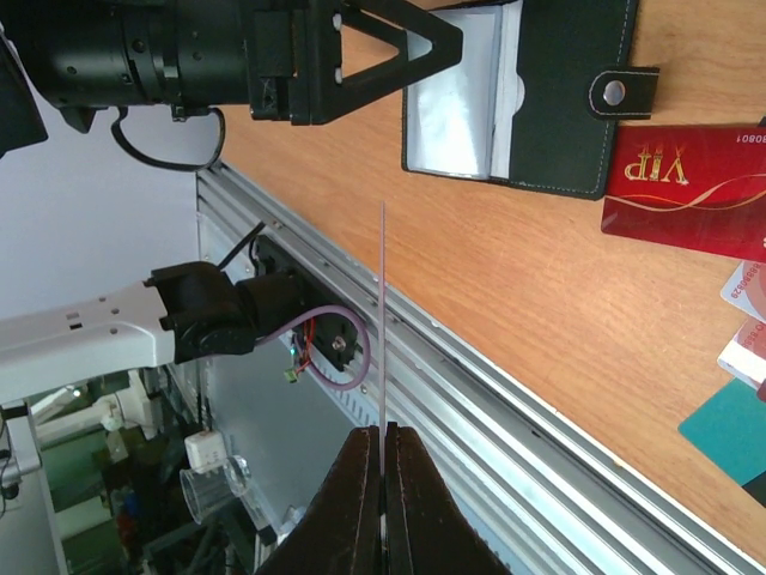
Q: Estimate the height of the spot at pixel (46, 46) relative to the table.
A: The spot at pixel (46, 46) is 8.4 inches above the table.
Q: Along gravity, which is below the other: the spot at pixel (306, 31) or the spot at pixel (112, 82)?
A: The one that's lower is the spot at pixel (306, 31).
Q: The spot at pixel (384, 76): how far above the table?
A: Relative to the table, the height of the spot at pixel (384, 76) is 3.8 inches.
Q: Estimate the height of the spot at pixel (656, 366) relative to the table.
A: Measured up from the table, the spot at pixel (656, 366) is at 0.0 inches.
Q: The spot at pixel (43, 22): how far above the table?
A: The spot at pixel (43, 22) is 8.4 inches above the table.
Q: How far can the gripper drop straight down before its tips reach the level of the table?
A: The fingertips are 7.7 inches off the table.
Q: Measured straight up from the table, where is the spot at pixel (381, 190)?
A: Measured up from the table, the spot at pixel (381, 190) is at 0.0 inches.
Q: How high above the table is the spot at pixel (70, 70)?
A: Measured up from the table, the spot at pixel (70, 70) is at 8.1 inches.
